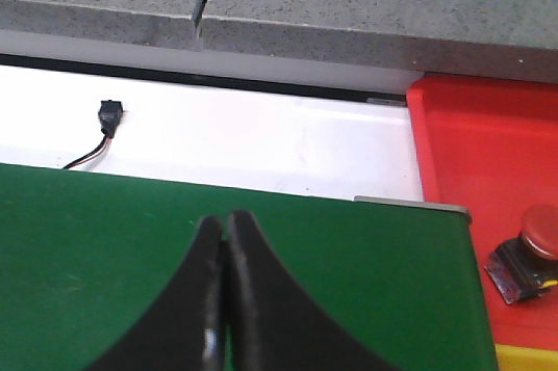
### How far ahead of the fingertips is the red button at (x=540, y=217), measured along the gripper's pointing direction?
203 millimeters

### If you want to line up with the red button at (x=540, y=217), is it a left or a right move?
right

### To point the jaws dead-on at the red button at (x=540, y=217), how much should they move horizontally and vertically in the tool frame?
209 millimeters to the right; 115 millimeters down

